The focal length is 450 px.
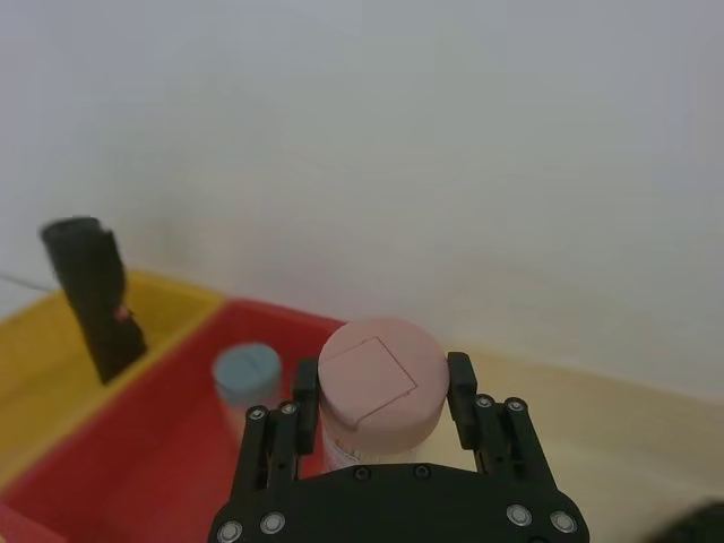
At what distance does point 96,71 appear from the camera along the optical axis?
1.374ft

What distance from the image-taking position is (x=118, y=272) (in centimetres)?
36.5

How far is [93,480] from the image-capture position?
1.056ft

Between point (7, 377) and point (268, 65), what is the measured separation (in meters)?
0.370

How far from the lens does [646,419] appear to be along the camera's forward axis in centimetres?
33.9

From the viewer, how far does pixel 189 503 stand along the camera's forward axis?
0.338 m

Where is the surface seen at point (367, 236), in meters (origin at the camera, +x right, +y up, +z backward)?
(0.003, 0.030, -0.382)

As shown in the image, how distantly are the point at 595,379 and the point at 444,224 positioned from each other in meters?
0.171

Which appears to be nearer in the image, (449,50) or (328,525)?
(328,525)

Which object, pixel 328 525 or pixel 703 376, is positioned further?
pixel 703 376

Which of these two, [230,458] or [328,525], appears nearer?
[328,525]

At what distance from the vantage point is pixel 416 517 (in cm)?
10.0

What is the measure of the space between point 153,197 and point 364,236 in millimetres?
255

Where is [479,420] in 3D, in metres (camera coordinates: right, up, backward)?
(0.037, -0.048, -0.143)

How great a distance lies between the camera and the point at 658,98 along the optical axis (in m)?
0.238

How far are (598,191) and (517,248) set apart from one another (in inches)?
2.65

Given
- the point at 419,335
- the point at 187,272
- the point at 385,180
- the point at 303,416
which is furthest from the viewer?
the point at 187,272

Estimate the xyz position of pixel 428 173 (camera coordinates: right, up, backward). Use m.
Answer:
(0.047, 0.072, -0.327)

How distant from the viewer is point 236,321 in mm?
461

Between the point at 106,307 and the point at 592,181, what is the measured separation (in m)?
0.376

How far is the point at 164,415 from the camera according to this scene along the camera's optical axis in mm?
378

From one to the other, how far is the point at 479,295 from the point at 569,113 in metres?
0.153

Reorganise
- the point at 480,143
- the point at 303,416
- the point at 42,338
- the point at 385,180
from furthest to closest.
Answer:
the point at 42,338, the point at 385,180, the point at 480,143, the point at 303,416
